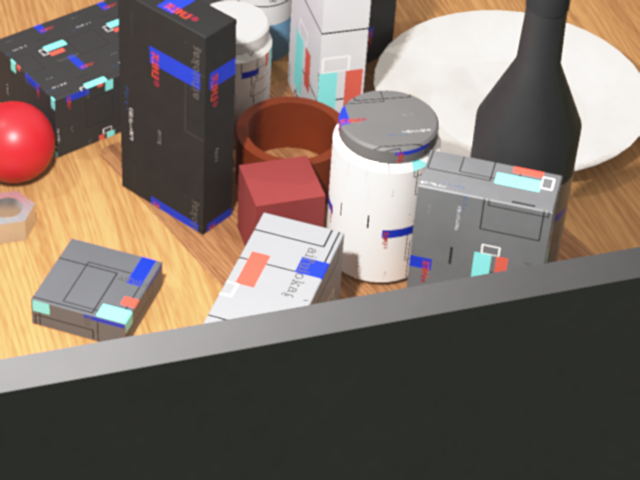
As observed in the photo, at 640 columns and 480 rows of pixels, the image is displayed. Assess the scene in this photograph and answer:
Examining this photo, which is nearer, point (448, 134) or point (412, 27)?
point (448, 134)

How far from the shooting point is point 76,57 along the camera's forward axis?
5.074 ft

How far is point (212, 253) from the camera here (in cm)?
145.9

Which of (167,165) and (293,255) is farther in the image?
(167,165)

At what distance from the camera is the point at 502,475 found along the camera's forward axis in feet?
3.034

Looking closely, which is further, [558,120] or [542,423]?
[558,120]

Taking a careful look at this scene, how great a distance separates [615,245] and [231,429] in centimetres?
71.6

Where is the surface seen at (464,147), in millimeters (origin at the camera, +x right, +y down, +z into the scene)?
(124, -79, 1569)

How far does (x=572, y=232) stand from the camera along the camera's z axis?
1.503 metres

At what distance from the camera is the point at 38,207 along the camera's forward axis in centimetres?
149.1

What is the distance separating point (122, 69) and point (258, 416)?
0.646 meters

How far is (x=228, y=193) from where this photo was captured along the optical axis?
1.476 m

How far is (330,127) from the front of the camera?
1531 millimetres

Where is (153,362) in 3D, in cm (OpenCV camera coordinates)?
(-7.3, 5.3, 79.9)

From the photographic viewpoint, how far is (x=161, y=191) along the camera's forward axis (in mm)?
1482

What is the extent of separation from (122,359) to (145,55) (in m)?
0.640

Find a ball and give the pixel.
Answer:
(24, 142)

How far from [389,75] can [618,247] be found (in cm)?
27.0
